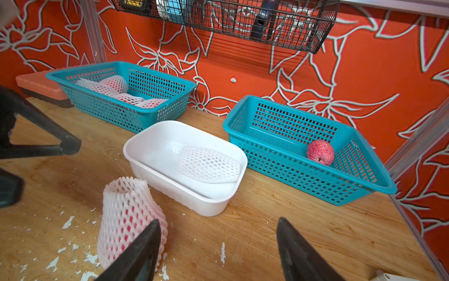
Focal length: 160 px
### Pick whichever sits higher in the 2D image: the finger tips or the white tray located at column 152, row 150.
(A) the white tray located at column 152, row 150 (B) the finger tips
A

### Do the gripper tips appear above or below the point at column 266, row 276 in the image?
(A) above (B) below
A

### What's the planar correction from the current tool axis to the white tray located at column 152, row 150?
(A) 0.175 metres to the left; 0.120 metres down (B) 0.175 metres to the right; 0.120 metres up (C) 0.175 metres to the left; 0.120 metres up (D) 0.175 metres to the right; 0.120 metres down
A

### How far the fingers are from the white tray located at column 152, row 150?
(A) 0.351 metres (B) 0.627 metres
A

